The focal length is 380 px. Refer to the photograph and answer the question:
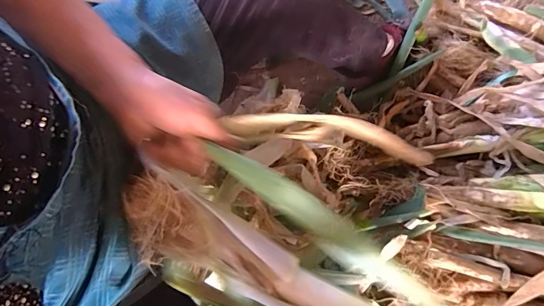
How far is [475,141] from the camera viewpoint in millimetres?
677

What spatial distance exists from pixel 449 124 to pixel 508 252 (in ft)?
0.80

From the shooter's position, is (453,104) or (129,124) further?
(453,104)

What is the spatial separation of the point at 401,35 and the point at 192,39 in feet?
1.68

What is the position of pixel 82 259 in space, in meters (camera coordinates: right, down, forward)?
(-0.159, 0.089, 0.322)

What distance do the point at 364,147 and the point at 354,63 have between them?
17.0 cm

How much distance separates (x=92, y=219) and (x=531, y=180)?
0.64 m

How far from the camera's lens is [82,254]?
0.32 m

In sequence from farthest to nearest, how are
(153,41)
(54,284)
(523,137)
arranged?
(523,137) → (153,41) → (54,284)

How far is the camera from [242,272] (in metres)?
0.33

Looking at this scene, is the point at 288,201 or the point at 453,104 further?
the point at 453,104

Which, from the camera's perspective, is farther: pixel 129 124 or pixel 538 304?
pixel 538 304

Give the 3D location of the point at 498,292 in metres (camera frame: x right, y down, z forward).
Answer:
(0.339, 0.210, 0.576)

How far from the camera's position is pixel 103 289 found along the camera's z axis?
1.105 ft

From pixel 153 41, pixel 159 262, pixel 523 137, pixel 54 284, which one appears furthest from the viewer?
pixel 523 137

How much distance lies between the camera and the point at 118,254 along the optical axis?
0.34 metres

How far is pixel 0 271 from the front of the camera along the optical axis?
21.2 centimetres

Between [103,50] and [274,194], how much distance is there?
194mm

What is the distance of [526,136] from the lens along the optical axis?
659mm

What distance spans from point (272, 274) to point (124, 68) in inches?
8.62

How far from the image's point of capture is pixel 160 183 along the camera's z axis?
325 mm

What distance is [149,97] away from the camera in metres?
0.33

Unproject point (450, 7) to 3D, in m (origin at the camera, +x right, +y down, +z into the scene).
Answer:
(0.364, -0.295, 0.780)
